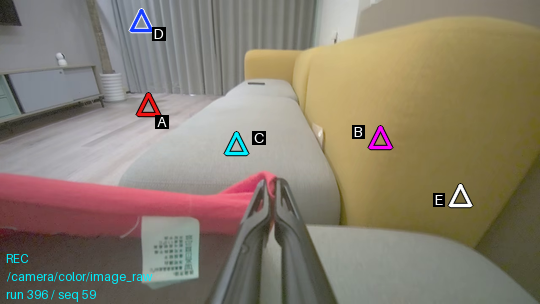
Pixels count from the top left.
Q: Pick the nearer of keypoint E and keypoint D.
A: keypoint E
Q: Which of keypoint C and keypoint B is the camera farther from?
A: keypoint C
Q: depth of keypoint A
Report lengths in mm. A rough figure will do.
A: 2749
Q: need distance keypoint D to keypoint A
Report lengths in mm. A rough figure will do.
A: 1431
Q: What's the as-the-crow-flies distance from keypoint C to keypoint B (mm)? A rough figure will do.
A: 371
